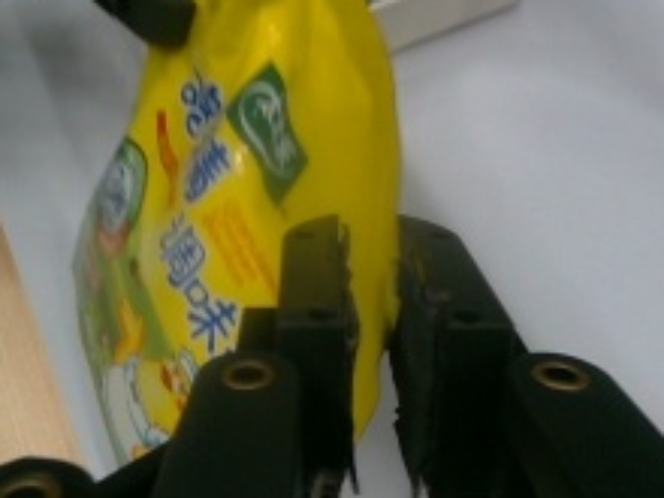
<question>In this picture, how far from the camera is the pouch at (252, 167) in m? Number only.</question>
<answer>0.154</answer>
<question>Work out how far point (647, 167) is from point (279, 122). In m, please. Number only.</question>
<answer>0.251</answer>
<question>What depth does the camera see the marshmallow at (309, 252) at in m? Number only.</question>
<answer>Marshmallow not found.</answer>
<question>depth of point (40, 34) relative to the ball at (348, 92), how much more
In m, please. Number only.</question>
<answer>Not in frame.</answer>
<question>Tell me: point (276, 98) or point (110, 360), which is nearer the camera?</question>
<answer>point (276, 98)</answer>
